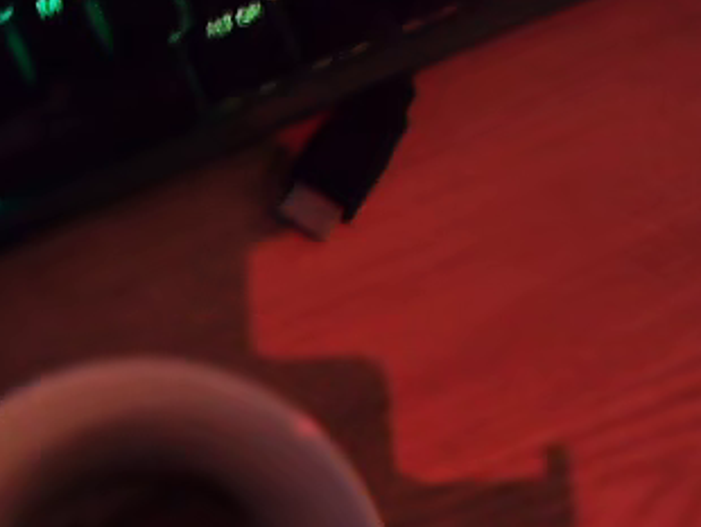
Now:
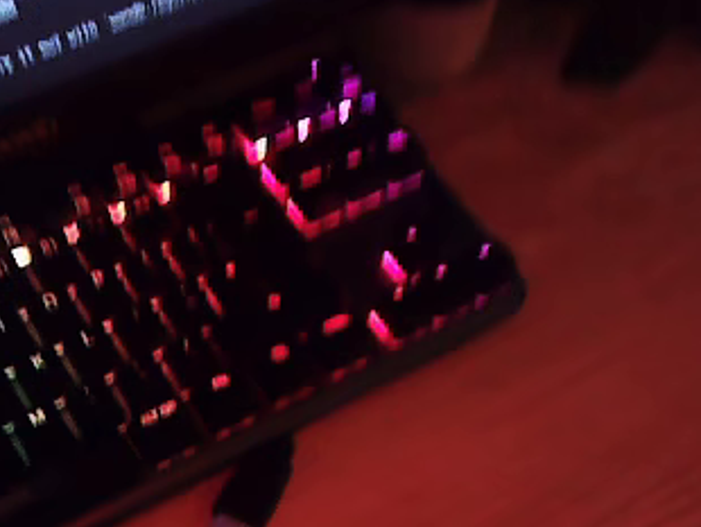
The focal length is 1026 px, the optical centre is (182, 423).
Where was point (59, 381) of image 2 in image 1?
out of view
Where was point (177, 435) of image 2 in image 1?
[256, 58]
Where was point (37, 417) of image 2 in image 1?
[48, 4]
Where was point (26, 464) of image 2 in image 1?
[28, 79]
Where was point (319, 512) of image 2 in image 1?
[434, 194]
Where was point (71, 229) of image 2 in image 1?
out of view
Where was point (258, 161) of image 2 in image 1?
out of view
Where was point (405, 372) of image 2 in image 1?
out of view
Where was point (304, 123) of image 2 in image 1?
out of view
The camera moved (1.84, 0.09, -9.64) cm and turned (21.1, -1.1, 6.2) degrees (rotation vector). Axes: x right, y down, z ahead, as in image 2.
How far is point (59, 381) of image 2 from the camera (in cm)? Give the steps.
Match in image 1: out of view, so can't triangulate
Depth by eye ~ 34.2 cm
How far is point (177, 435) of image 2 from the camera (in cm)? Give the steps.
Match in image 1: (256, 58)
Lens distortion: small
Corrected for the turn = (256, 58) rotated by (-21.1, 1.1, -6.2) degrees = (253, 443)
Parallax in x = 253 - 177 = 76 px
Pixels from centre = 253 - 182 = 71 px
Depth = (focal length * move right - pixels from centre * move ahead) / parallax = (1026 * 1.84 - 71 * (-9.64)) / 76 = (1887.84 - (-684.44)) / 76 = 2572.28 / 76 = 33.8 cm
